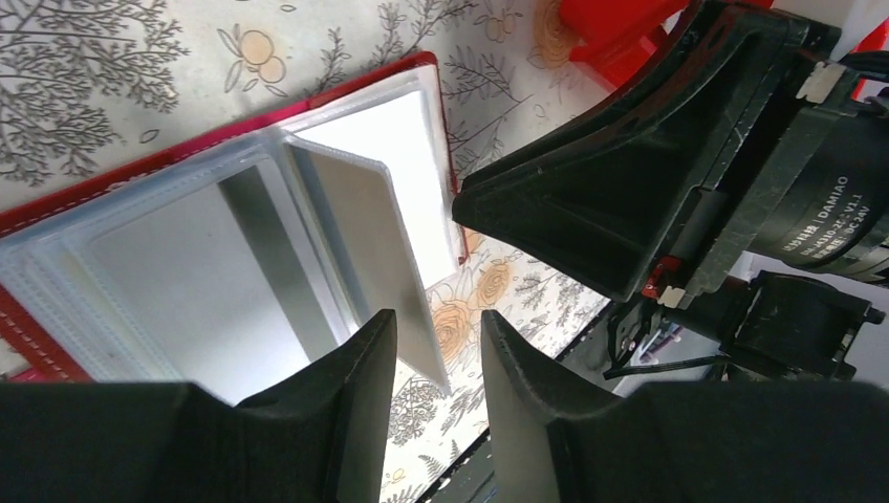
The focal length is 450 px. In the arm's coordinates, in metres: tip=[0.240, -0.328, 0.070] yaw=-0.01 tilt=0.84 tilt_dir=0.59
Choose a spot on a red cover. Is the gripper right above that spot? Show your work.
Red cover: at (26, 335)
Going straight down, the gripper lands at: (347, 258)
Offset right in the picture ≈ -0.101 m
Offset up in the picture ≈ 0.007 m, after correcting for the viewing angle (in raw pixels, the point is below the landing spot)
Picture right, in the arm's axes = (cos(yaw), sin(yaw)) = (cos(-0.01), sin(-0.01)) = (1.000, -0.010)
Picture up, in the arm's axes = (-sin(yaw), cos(yaw)) = (0.010, 1.000)
Move = offset right × picture right + offset up × picture up = -0.101 × (1.000, -0.010) + 0.007 × (0.010, 1.000) = (-0.101, 0.008) m
Target = tip + move = (0.240, -0.328) + (-0.101, 0.008) = (0.139, -0.320) m
Length of the move = √((-0.101)² + 0.008²) = 0.101 m
Lined up (within 0.02 m)? 0.101 ≥ 0.02, so no
